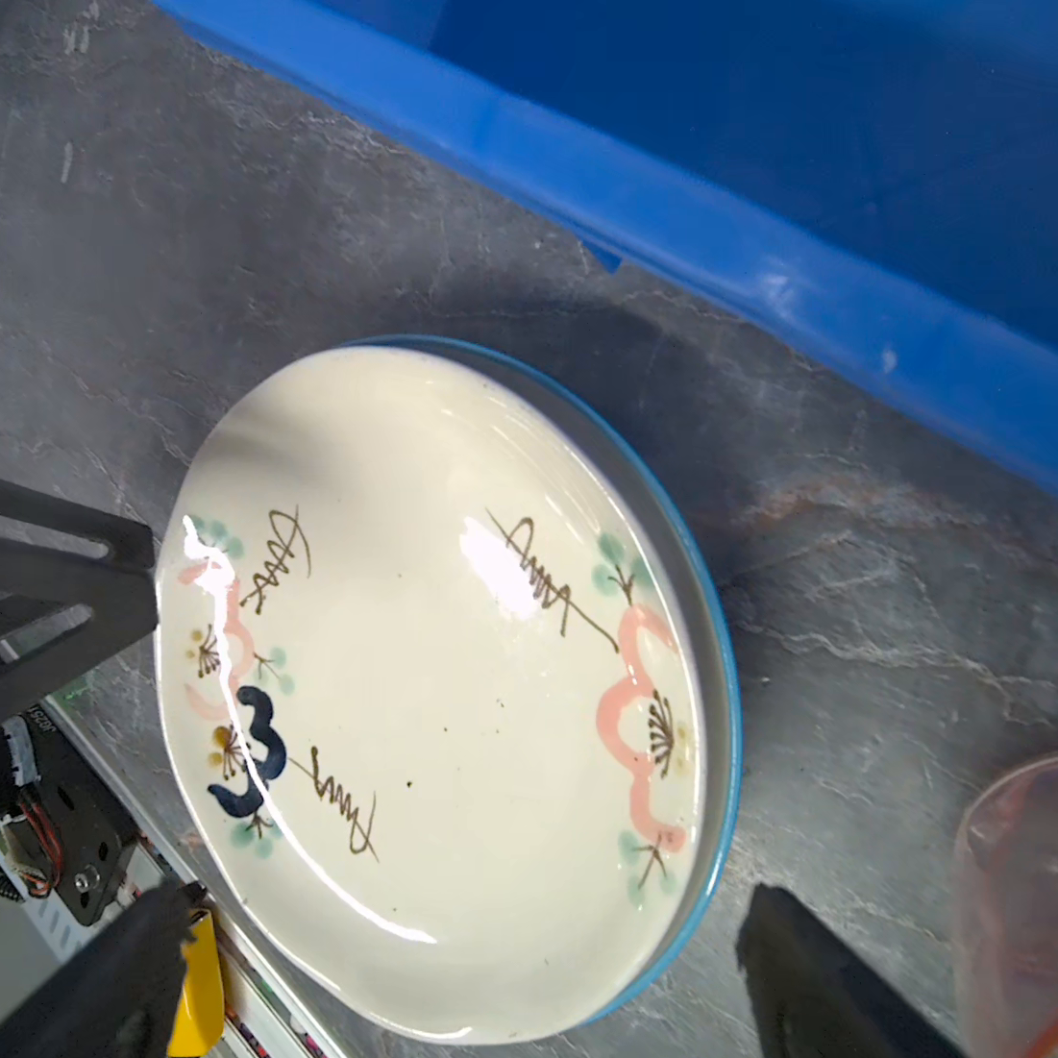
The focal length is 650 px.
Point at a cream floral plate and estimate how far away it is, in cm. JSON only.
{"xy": [455, 778], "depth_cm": 20.6}
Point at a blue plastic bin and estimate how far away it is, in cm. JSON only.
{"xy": [1045, 206], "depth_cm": 14.4}
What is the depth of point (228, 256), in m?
0.27
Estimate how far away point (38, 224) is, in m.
0.32
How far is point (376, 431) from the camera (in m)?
0.20
